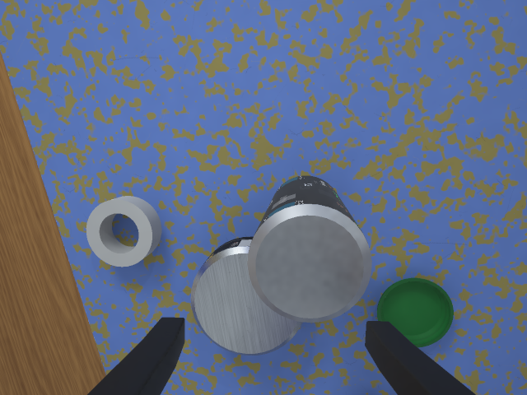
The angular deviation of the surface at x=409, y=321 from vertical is 90°.
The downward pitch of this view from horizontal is 79°.
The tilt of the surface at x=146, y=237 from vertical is 90°.
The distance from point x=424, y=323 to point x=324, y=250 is 19 cm.
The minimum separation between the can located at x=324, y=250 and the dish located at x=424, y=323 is 6 cm.
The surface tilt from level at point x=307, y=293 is 0°.
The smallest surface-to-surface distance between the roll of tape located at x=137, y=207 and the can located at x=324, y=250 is 9 cm.
